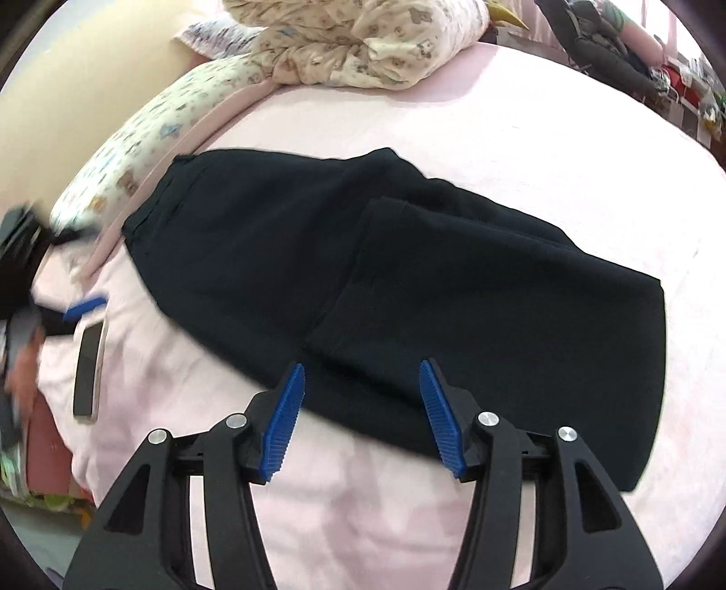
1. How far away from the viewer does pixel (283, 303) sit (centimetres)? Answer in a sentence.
It's 21.6 cm away.
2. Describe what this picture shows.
A black gripper with blue finger pads reaches toward a partly folded dark piece of clothing on a pale pink bed, with a phone, patterned bedding and part of another gripper nearby.
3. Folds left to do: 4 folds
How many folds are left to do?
There are 4 folds left to do.
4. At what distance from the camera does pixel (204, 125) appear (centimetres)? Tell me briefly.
Maybe 38.8 cm.
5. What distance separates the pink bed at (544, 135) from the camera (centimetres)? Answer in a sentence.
The pink bed at (544, 135) sits about 30.2 cm away.
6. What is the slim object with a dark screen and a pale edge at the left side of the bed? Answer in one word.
Phone
